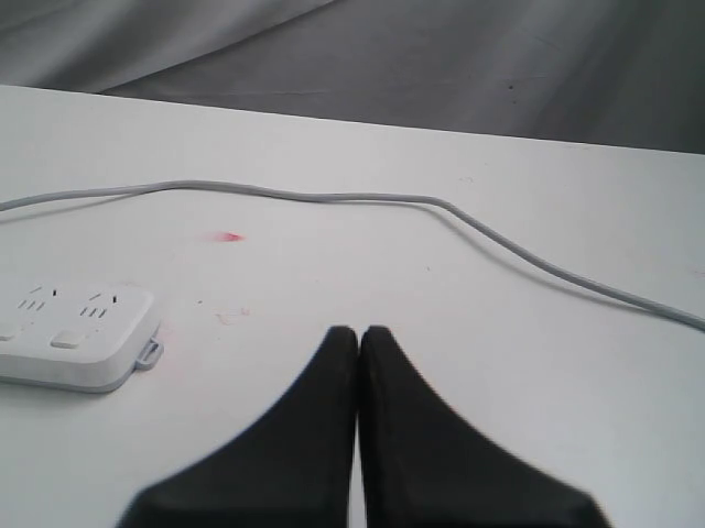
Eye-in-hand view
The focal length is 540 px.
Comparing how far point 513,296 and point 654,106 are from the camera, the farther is point 654,106.
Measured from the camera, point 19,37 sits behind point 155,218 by 77.4 centimeters.
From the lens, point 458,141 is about 66.7 centimeters away.
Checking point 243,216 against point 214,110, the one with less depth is point 243,216.
